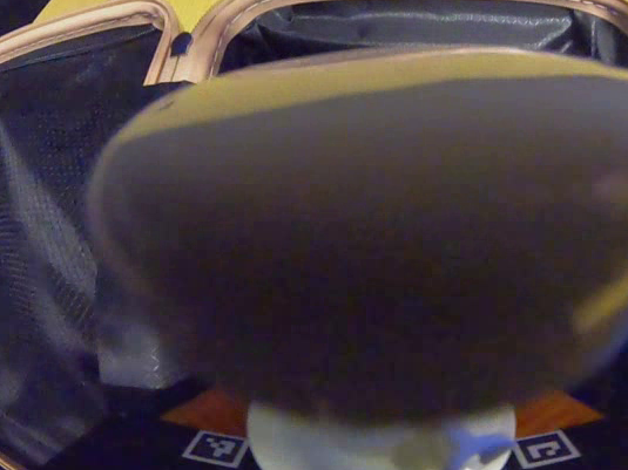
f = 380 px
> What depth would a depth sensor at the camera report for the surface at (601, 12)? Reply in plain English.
The camera is 0.12 m from the surface at (601, 12).
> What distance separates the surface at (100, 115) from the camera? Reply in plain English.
Its depth is about 0.15 m.
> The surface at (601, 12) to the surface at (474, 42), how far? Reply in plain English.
They're about 0.08 m apart.
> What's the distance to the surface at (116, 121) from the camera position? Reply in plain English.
Approximately 0.15 m.
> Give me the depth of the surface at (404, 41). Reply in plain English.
The depth is 0.16 m.
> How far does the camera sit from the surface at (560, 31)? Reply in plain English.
0.14 m from the camera.
